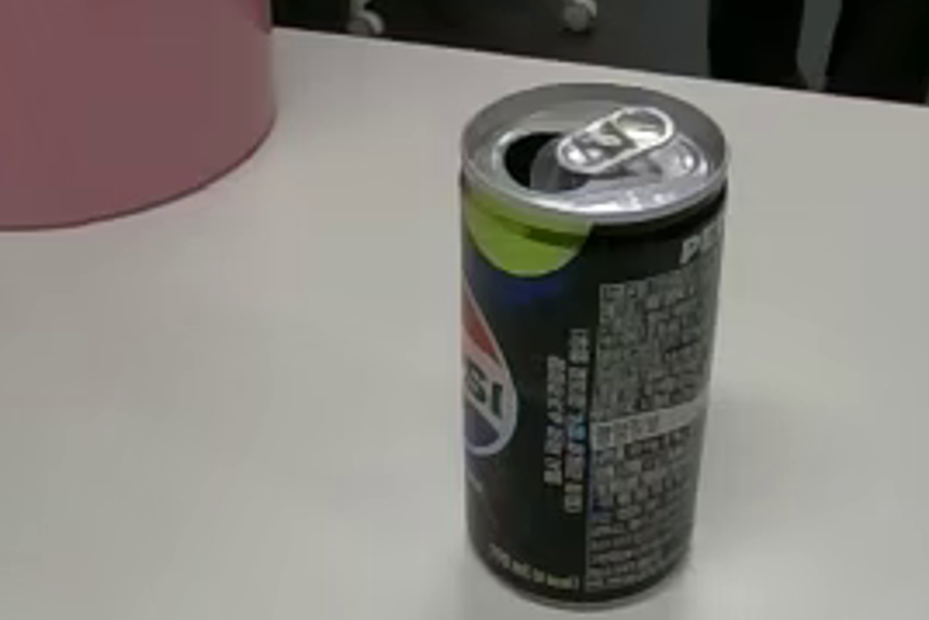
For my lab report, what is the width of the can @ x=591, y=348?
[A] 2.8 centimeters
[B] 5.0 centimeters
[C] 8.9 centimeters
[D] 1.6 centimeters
[B] 5.0 centimeters

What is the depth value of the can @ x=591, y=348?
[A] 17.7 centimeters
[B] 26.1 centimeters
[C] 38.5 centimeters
[B] 26.1 centimeters

